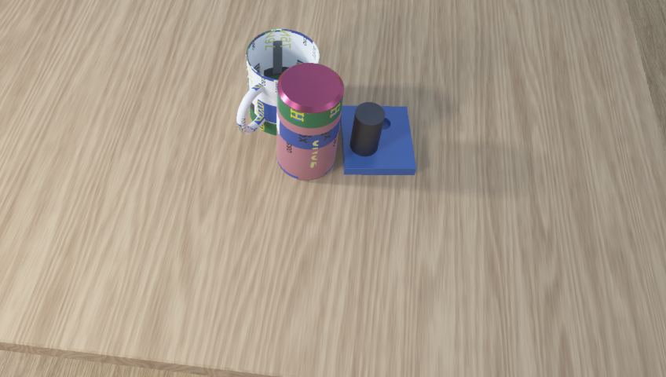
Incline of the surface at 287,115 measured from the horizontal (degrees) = 90
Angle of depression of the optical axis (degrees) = 56
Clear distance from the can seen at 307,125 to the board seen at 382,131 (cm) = 0.9
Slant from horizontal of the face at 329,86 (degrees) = 0
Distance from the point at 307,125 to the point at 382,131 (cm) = 14.2
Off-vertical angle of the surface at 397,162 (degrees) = 90
